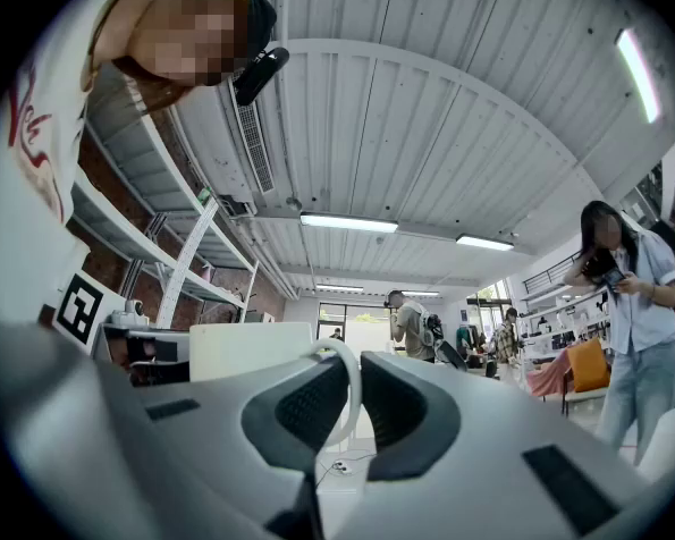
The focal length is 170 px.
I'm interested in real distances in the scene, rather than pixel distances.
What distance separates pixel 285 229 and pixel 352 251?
1.345 metres

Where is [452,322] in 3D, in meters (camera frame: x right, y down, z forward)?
(4.063, 1.913, 5.237)

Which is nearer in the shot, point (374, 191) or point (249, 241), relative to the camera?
point (374, 191)

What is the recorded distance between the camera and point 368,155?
5.280 feet

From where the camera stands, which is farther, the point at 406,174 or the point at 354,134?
the point at 406,174

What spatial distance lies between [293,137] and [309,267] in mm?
3019

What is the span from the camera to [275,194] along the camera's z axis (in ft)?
7.314

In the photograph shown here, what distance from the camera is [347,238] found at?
3047 millimetres

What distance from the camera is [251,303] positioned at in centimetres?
330.0

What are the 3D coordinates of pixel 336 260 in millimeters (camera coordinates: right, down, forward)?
(-26, -213, 3791)

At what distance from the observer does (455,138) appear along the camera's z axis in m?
1.230

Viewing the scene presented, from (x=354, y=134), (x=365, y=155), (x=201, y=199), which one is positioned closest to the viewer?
(x=201, y=199)

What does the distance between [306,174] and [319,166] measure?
0.643 feet

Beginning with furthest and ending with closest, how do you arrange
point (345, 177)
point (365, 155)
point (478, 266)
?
point (478, 266)
point (345, 177)
point (365, 155)

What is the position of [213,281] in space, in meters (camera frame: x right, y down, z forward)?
(-1.738, 0.168, 2.159)

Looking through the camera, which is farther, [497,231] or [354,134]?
[497,231]

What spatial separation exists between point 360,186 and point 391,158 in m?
0.525

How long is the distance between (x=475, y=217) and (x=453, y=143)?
1.357 m

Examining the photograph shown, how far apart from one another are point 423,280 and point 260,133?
14.634 ft

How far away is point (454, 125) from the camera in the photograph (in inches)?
43.89

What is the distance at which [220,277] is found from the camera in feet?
7.617

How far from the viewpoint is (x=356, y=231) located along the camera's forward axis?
9.313ft

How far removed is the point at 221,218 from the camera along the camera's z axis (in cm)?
220.1
